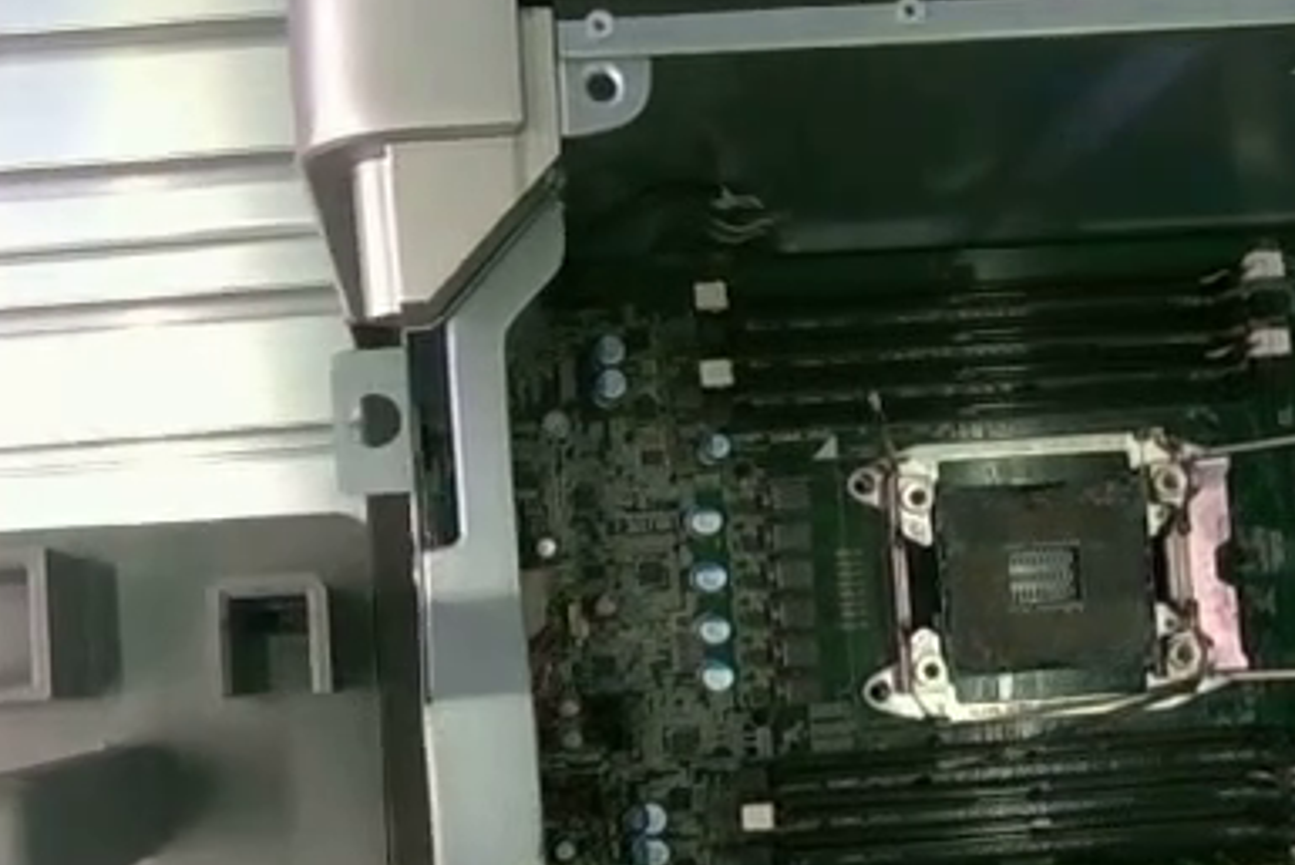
> Let's figure out how wide the cpu socket located at x=1054, y=560 is.
[A] 4.7 centimeters [B] 2.6 centimeters [C] 8.5 centimeters
C
